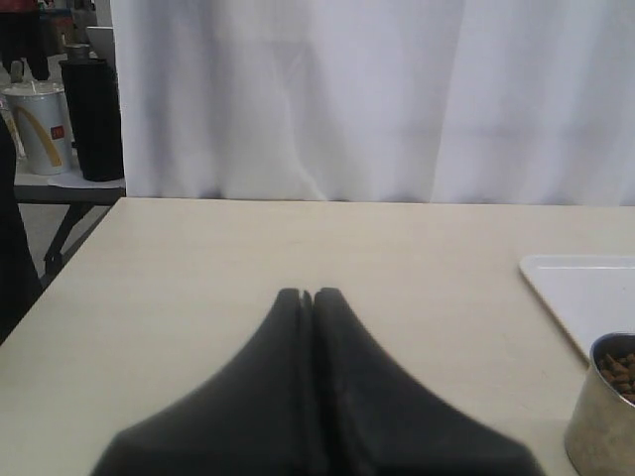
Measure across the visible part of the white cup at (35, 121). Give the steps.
Actual span ≈ 15.1 cm
Edge pixels: (30, 83), (43, 173)
Span in the image = sqrt((43 - 30)^2 + (173 - 83)^2) = 91 px
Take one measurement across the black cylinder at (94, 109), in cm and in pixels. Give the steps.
Actual span ≈ 19.5 cm
Edge pixels: (85, 59), (108, 179)
Span in the image = sqrt((108 - 85)^2 + (179 - 59)^2) = 122 px
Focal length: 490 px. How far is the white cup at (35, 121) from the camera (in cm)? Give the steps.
Distance from the camera = focal length * actual span / span in the image = 490 * 15.1 / 91 = 81.3 cm
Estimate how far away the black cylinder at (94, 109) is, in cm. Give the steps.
Distance from the camera = focal length * actual span / span in the image = 490 * 19.5 / 122 = 78.3 cm
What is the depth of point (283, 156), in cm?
66.0
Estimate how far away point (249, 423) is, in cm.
6.1
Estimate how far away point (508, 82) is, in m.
0.631
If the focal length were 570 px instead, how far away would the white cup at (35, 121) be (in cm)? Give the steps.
Distance from the camera = focal length * actual span / span in the image = 570 * 15.1 / 91 = 94.6 cm
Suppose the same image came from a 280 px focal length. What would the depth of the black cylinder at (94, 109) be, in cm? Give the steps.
Distance from the camera = focal length * actual span / span in the image = 280 * 19.5 / 122 = 44.8 cm
